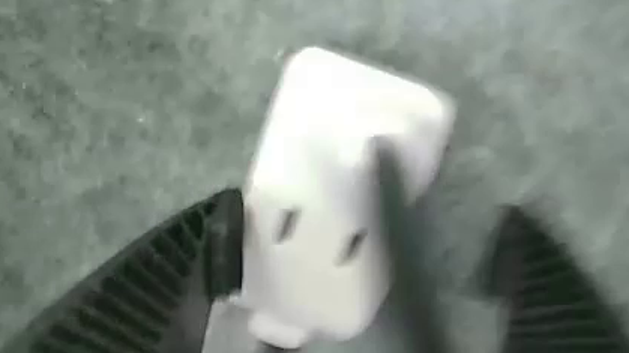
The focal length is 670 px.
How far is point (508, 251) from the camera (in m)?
0.11
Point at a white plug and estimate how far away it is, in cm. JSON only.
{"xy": [316, 262], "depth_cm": 12.5}
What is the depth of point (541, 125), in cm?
13.7
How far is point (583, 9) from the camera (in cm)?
13.4
